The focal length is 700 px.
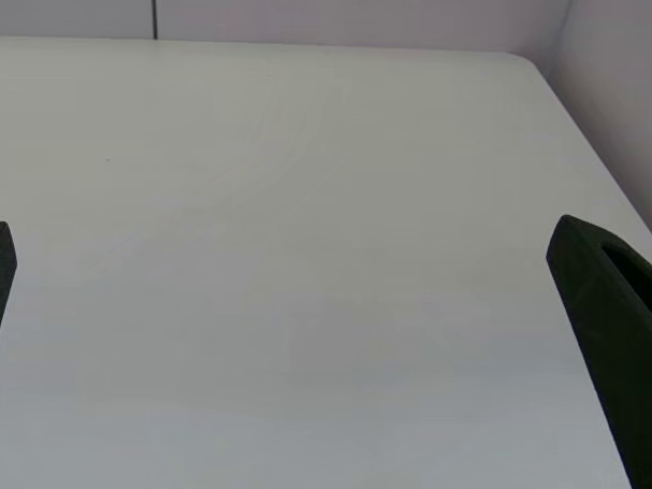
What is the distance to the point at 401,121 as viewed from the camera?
555 millimetres

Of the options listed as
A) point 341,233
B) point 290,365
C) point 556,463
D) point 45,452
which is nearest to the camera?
point 45,452

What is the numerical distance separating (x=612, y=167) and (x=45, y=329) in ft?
1.487

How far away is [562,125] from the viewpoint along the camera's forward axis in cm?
57.3

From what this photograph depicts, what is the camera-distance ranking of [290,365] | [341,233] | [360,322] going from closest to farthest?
[290,365], [360,322], [341,233]

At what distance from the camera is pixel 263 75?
1.987ft

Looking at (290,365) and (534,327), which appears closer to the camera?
(290,365)

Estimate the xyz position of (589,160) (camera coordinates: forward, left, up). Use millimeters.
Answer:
(532, -184, 59)

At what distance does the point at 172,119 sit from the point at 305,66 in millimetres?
153

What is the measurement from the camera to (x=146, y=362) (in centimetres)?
32.8

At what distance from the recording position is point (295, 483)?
0.285 metres

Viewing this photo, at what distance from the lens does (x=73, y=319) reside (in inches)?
13.59

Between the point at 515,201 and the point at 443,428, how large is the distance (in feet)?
0.674

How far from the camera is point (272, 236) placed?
42.1 centimetres

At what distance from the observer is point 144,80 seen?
581 millimetres

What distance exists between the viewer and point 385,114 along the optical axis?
56.6 cm

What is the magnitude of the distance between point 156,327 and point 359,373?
105mm

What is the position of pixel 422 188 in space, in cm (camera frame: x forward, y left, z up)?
(47.9, -6.2, 3.7)

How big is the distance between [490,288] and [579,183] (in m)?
0.146

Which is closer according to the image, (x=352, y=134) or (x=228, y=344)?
(x=228, y=344)

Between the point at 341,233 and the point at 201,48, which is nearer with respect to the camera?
the point at 341,233

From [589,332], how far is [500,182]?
1.279ft

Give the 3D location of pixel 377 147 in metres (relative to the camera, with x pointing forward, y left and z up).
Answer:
(0.520, -0.035, 0.070)
